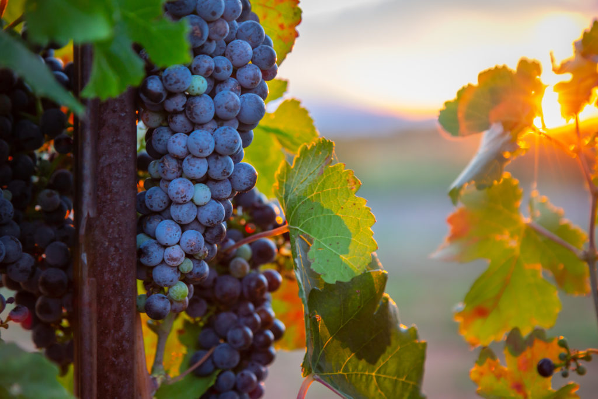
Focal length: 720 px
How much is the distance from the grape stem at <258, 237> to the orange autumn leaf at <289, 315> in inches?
Around 3.9 inches.
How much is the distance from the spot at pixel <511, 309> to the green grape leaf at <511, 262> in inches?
Around 1.3 inches.
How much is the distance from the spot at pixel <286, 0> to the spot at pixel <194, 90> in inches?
Around 3.2 inches.
